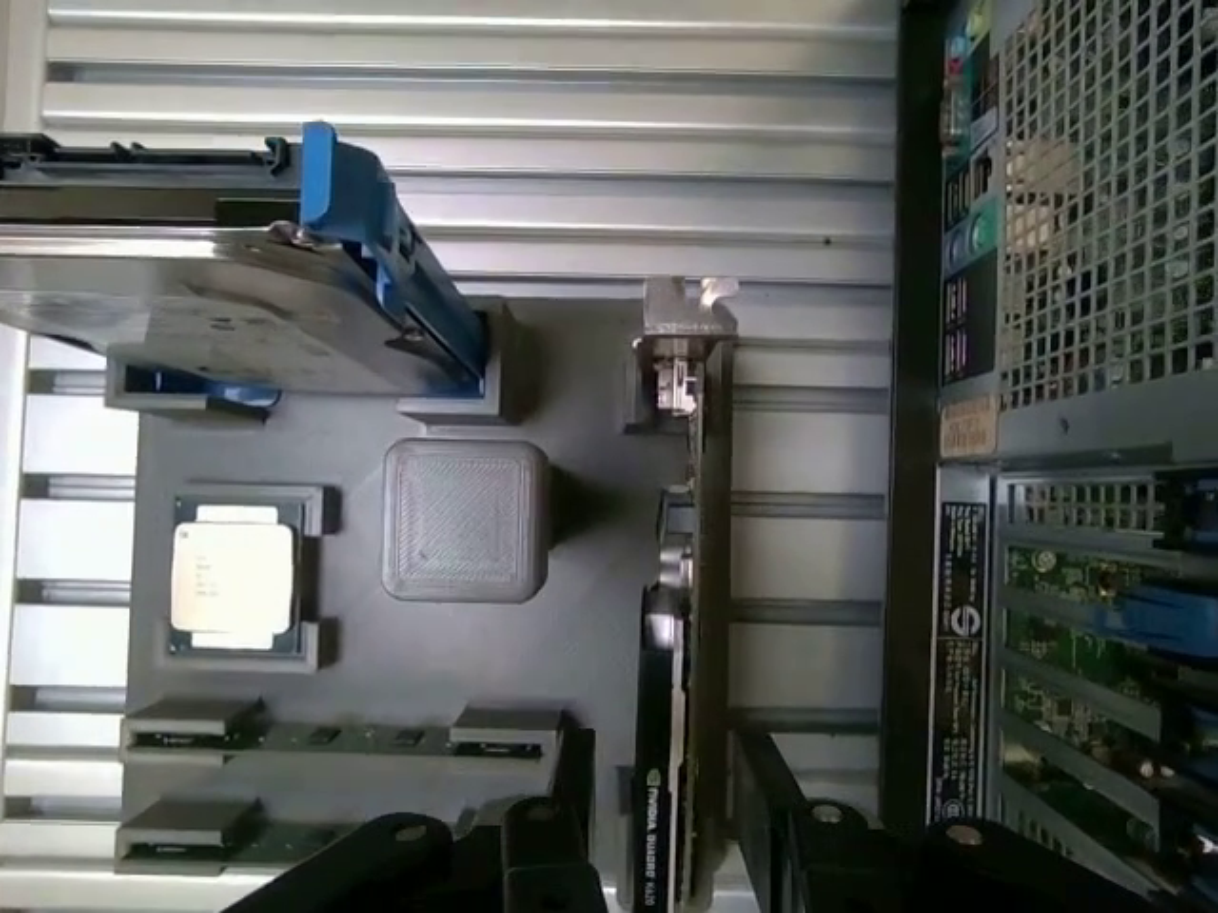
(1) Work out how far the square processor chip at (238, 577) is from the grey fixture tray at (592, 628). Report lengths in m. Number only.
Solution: 0.122
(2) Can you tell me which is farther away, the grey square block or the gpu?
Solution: gpu
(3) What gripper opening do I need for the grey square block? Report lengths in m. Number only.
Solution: 0.029
